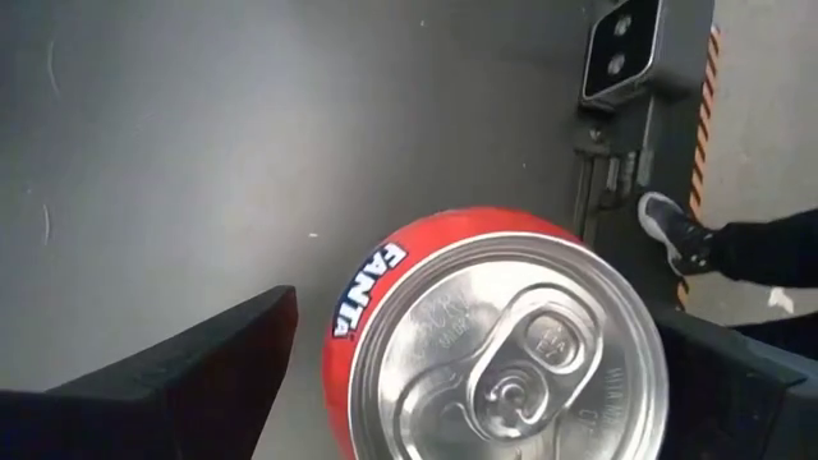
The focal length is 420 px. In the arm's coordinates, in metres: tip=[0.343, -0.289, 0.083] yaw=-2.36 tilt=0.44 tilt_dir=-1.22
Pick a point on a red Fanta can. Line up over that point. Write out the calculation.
Red Fanta can: pixel (497, 345)
Going straight down, the gripper lands at: (450, 305)
Offset right in the picture ~ -0.004 m
Offset up in the picture ~ -0.001 m
Picture right, in the arm's axes = (cos(yaw), sin(yaw)) = (cos(-2.36), sin(-2.36)) = (-0.710, -0.704)
Picture up, in the arm's axes = (-sin(yaw), cos(yaw)) = (0.704, -0.710)
Move = offset right * picture right + offset up * picture up = -0.004 * (-0.710, -0.704) + (-0.001) * (0.704, -0.710) = (0.002, 0.004) m
Target = tip + move = (0.343, -0.289) + (0.002, 0.004) = (0.345, -0.285) m
Distance to move = sqrt(0.002**2 + 0.004**2) = 0.004 m
Lined up before the move (within 0.02 m)? 0.004 < 0.02, so yes
